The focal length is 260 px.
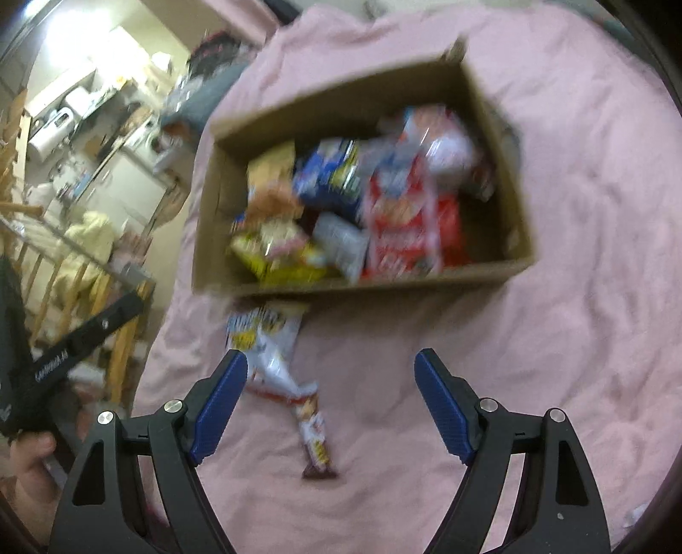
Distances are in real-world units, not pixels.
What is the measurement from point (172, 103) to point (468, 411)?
1.081 meters

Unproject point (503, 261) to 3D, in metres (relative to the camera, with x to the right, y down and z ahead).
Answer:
(0.140, -0.018, 0.179)

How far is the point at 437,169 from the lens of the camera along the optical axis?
0.168m

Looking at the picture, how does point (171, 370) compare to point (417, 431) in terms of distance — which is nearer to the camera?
point (417, 431)

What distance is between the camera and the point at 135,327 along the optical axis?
1.187m

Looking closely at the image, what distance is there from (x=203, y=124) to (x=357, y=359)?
569 millimetres

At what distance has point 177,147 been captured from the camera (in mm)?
692

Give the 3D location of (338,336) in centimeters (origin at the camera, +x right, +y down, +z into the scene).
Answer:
(0.7, 4.7, 23.5)

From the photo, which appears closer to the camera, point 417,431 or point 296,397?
point 417,431

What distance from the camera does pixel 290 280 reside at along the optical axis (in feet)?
0.753

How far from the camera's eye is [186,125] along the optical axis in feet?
1.420

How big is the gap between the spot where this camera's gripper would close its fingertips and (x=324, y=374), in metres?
0.104

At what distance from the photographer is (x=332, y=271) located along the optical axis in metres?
0.250

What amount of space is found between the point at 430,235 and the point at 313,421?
0.175m

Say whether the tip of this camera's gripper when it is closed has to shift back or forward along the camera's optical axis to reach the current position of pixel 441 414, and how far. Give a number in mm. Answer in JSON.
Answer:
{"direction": "back", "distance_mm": 51}

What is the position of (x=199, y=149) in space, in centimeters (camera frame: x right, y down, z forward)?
(-27.3, -28.1, 44.9)

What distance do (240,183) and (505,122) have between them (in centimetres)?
32.9

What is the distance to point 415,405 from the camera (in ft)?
0.590

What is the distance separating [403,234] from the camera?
0.189 m

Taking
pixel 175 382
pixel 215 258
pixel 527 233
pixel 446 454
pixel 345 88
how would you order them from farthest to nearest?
pixel 175 382 > pixel 215 258 > pixel 345 88 > pixel 446 454 > pixel 527 233

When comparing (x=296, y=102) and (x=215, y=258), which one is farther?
(x=215, y=258)

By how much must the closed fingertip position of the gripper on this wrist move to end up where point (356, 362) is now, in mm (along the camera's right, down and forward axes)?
(22, 30, 88)

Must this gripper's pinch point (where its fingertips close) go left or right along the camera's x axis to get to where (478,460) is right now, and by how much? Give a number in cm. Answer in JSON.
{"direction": "right", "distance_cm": 3.7}

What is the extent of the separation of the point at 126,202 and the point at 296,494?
105.09 inches

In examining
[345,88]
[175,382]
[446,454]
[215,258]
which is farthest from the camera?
[175,382]

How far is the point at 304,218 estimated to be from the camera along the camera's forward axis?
0.901ft

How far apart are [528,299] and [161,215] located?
2.701m
